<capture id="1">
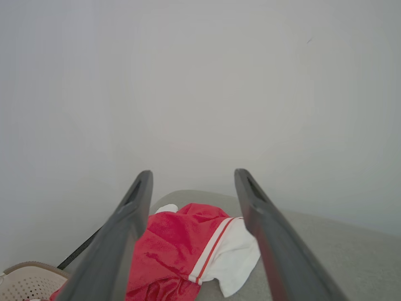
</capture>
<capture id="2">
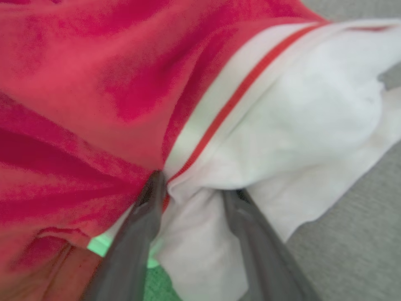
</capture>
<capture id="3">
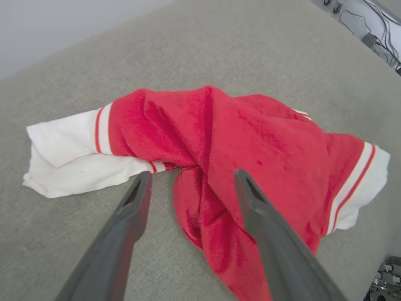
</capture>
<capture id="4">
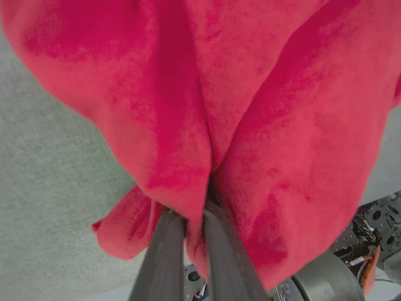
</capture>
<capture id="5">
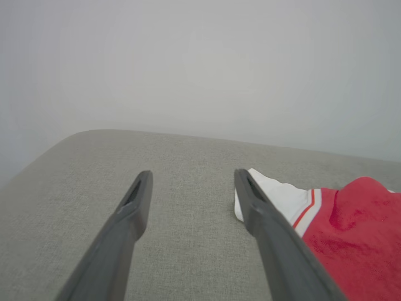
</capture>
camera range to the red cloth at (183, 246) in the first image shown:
30.2 cm.
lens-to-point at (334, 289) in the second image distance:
8.2 cm.
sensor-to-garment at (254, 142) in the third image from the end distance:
18.4 cm.
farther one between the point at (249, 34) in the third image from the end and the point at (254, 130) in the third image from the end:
The point at (249, 34) in the third image from the end.
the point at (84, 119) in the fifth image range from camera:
61.5 cm.
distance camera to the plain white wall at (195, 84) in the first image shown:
53.4 cm.
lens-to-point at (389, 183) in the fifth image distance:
36.7 cm.
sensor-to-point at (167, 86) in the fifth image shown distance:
56.4 cm.
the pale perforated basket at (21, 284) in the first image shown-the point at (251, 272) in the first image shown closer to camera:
The point at (251, 272) in the first image shown.
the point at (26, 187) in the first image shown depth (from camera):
52.2 cm.
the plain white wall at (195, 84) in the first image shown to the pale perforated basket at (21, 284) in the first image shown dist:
70.5 cm.
